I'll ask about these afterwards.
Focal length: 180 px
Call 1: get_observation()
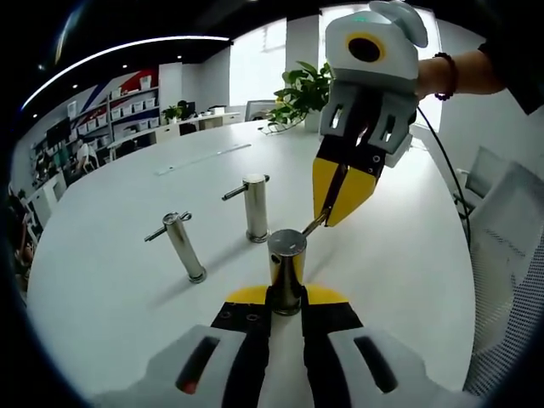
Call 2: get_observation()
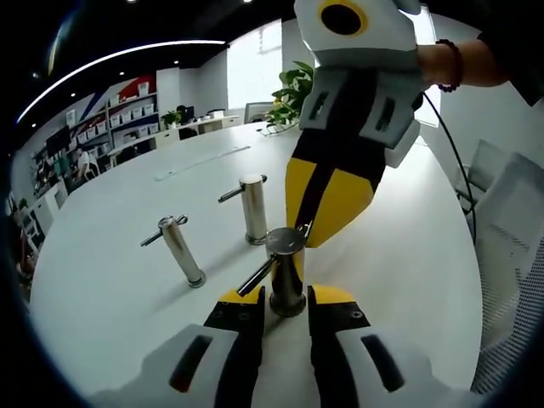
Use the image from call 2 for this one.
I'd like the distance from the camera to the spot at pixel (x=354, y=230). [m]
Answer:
approximately 0.187 meters
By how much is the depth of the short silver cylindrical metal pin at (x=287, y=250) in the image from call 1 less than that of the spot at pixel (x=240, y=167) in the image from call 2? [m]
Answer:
0.284 meters
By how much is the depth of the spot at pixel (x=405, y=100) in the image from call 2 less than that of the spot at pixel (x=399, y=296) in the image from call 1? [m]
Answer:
0.045 meters
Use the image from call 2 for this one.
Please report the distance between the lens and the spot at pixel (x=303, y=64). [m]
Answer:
approximately 0.623 meters
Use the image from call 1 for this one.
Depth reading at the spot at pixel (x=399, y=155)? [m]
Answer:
approximately 0.111 meters
